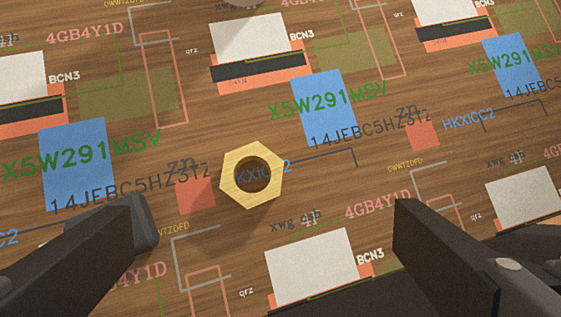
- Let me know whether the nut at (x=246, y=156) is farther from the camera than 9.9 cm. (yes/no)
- yes
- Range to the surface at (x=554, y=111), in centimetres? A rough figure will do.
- roughly 24 cm
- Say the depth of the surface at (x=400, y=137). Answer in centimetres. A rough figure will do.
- roughly 22 cm
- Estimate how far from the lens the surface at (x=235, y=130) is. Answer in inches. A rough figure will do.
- roughly 8 in
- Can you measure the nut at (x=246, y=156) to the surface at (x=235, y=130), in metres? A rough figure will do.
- roughly 0.03 m
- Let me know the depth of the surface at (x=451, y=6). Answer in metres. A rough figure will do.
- roughly 0.25 m
